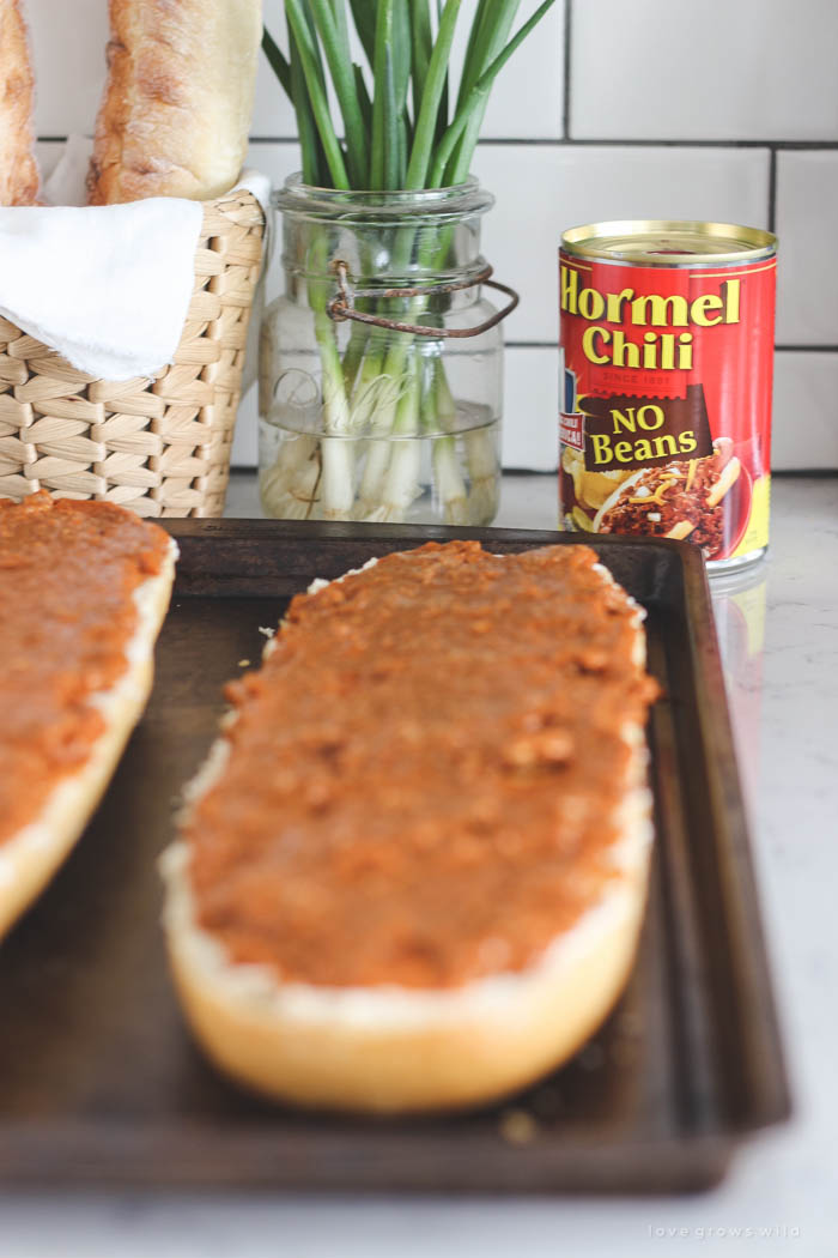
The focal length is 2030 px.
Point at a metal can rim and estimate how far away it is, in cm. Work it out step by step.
Location: (667, 227)
Edges: (562, 240), (776, 245)
Size in pixels = √((776 − 562)² + (245 − 240)²) = 214 px
Real size ≈ 7.5 cm
Distance from the camera = focal length × real size / size in pixels = 2030 × 7.5 / 214 = 71.1 cm
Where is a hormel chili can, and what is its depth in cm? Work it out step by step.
Location: (667, 382)
Edges: (660, 222), (712, 569)
Size in pixels = √((712 − 660)² + (569 − 222)²) = 351 px
Real size ≈ 12.1 cm
Distance from the camera = focal length × real size / size in pixels = 2030 × 12.1 / 351 = 70.0 cm
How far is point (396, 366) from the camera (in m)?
0.736
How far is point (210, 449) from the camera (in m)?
0.736
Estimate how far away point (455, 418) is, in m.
0.757
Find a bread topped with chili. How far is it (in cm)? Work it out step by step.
Location: (418, 833)
Edges: (298, 1100), (559, 546)
Size in pixels = √((559 − 298)² + (1100 − 546)²) = 612 px
Real size ≈ 15.3 cm
Distance from the camera = focal length × real size / size in pixels = 2030 × 15.3 / 612 = 50.8 cm
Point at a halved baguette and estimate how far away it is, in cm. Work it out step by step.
Location: (402, 1017)
Edges: (195, 1033), (636, 935)
Size in pixels = √((636 − 195)² + (1033 − 935)²) = 452 px
Real size ≈ 10.6 cm
Distance from the camera = focal length × real size / size in pixels = 2030 × 10.6 / 452 = 47.6 cm
